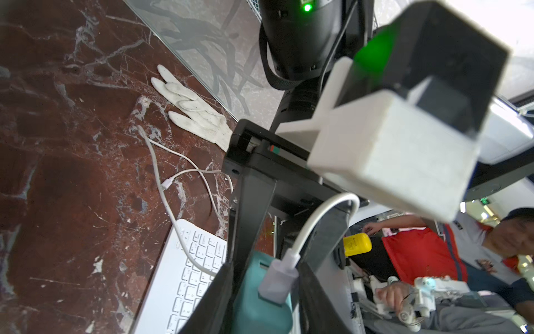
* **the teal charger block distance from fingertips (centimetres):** 1.8
